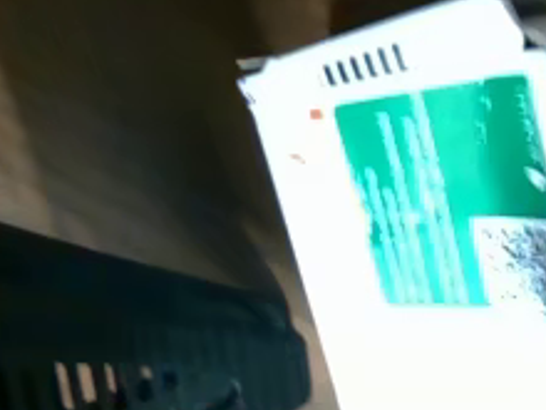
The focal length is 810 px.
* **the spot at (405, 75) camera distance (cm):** 10.9
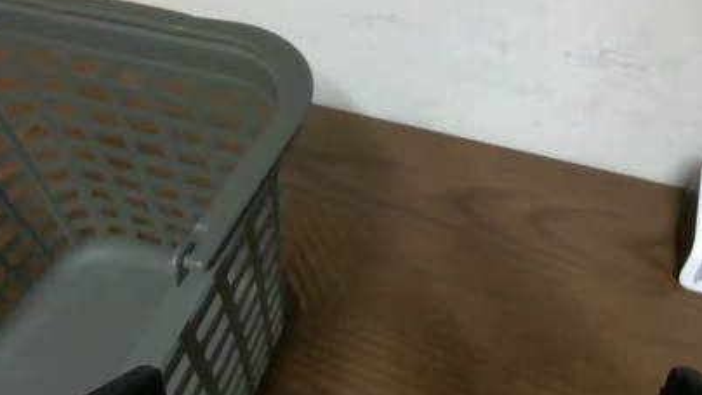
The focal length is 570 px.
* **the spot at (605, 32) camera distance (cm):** 52.5
